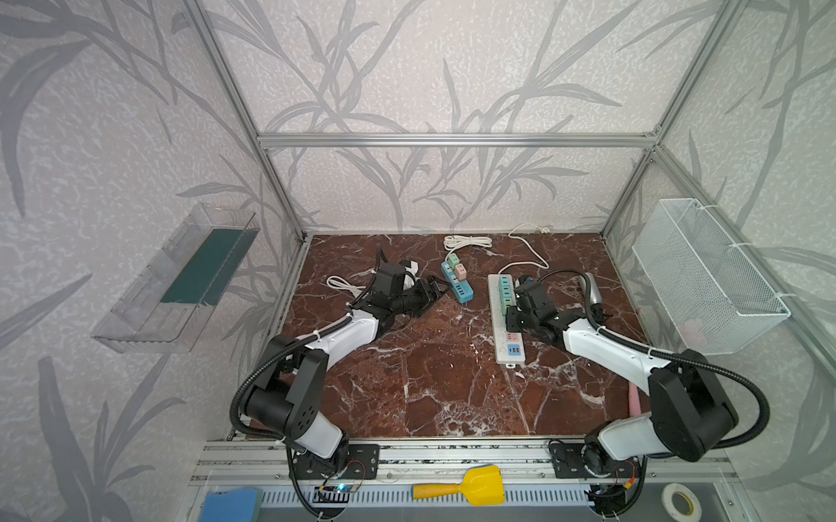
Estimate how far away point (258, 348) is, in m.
1.005
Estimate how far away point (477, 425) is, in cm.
81.4
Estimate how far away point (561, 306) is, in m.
1.041
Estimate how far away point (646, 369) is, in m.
0.474
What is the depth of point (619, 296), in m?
1.073
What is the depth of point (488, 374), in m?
0.899
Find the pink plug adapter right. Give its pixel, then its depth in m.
(460, 271), 1.036 m
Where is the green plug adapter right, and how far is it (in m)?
(453, 260), 1.064 m
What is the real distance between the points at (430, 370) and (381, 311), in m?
0.316
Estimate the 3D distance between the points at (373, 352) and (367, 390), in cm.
11.1
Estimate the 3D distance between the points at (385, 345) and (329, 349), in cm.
46.5
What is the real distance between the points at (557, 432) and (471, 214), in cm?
76.6
